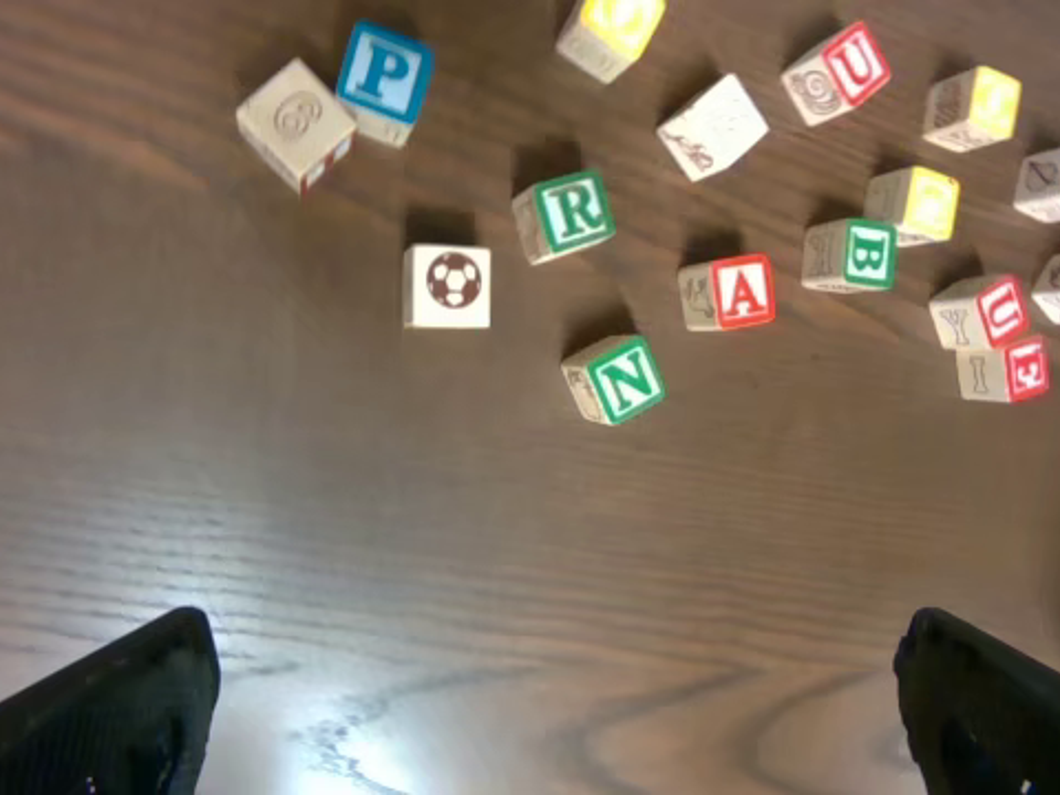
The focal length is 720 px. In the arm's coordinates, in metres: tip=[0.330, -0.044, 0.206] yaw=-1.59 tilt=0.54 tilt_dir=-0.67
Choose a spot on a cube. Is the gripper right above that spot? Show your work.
Cube: pixel (612, 372)
Spot straight below the gripper: (367, 461)
Gap right in the picture: about 0.096 m
Gap up in the picture: about 0.038 m
Picture right, in the arm's axes = (cos(yaw), sin(yaw)) = (cos(-1.59), sin(-1.59)) = (-0.019, -1.000)
Picture up, in the arm's axes = (-sin(yaw), cos(yaw)) = (1.000, -0.019)
Move = gap right * picture right + gap up * picture up = 0.096 * (-0.019, -1.000) + 0.038 * (1.000, -0.019) = (0.036, -0.097) m
Target = tip + move = (0.330, -0.044) + (0.036, -0.097) = (0.366, -0.141) m
Length of the move = sqrt(0.036^2 + (-0.097)^2) = 0.103 m
Lined up (within 0.02 m)? 0.103 >= 0.02, so no
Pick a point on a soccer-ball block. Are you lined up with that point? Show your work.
Soccer-ball block: pixel (444, 268)
Spot straight below the gripper: (367, 461)
Gap right in the picture: about 0.026 m
Gap up in the picture: about 0.077 m
Picture right, in the arm's axes = (cos(yaw), sin(yaw)) = (cos(-1.59), sin(-1.59)) = (-0.019, -1.000)
Picture up, in the arm's axes = (-sin(yaw), cos(yaw)) = (1.000, -0.019)
Move = gap right * picture right + gap up * picture up = 0.026 * (-0.019, -1.000) + 0.077 * (1.000, -0.019) = (0.077, -0.027) m
Target = tip + move = (0.330, -0.044) + (0.077, -0.027) = (0.407, -0.071) m
Length of the move = sqrt(0.077^2 + (-0.027)^2) = 0.082 m
Lined up (within 0.02 m)? 0.082 >= 0.02, so no
